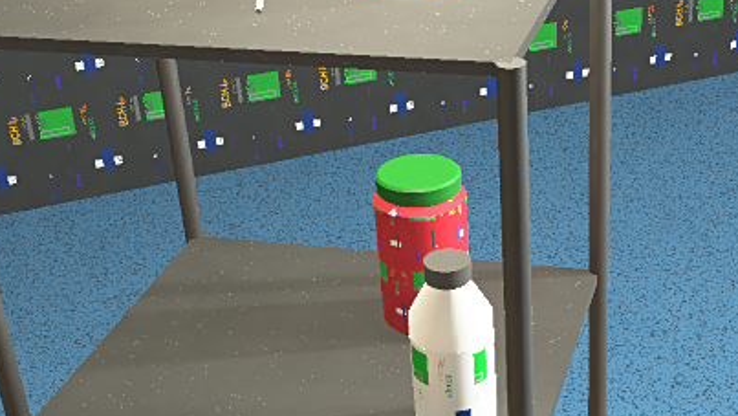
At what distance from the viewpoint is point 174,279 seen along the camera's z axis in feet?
3.659

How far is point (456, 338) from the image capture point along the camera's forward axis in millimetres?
842

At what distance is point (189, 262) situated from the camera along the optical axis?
1138mm

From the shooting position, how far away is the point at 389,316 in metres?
1.010

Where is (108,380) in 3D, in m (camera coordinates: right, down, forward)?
(-0.187, 0.125, 0.990)

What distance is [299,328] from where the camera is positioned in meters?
1.032

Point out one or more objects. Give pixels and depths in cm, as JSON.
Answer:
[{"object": "bottle", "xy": [453, 354], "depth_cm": 84.7}, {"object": "jar", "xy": [414, 226], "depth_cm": 95.7}]

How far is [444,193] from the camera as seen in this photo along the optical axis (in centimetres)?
95.4

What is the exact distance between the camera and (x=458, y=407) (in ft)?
2.839

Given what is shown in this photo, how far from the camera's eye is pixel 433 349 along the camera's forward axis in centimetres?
84.9
